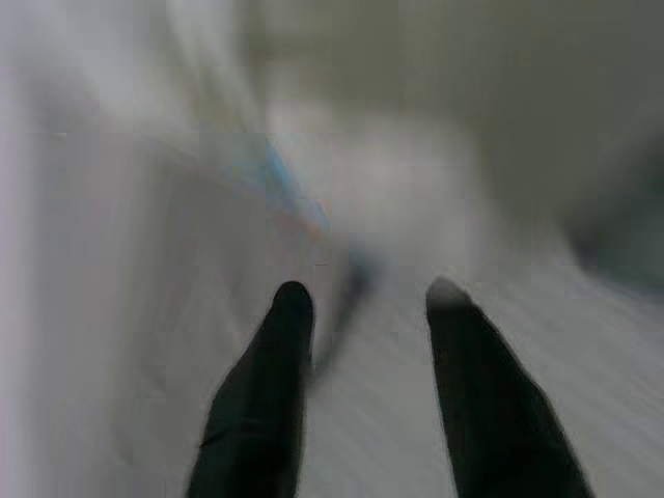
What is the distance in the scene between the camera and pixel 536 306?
1.479ft

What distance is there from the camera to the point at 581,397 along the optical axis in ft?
1.484

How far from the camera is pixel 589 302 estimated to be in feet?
1.396

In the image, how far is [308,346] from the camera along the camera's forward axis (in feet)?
0.278

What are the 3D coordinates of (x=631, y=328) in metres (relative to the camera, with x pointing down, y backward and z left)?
(0.078, -0.413, -0.289)

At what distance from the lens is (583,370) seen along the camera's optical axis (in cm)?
44.6

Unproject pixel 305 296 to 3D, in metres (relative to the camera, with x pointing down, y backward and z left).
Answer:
(0.011, -0.097, 0.007)

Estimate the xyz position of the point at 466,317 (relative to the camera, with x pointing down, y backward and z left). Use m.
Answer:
(0.014, -0.086, -0.026)

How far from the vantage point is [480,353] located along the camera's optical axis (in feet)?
0.248

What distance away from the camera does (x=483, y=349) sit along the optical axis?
7.6 centimetres

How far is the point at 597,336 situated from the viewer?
0.432 m

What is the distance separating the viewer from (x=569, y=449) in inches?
2.57
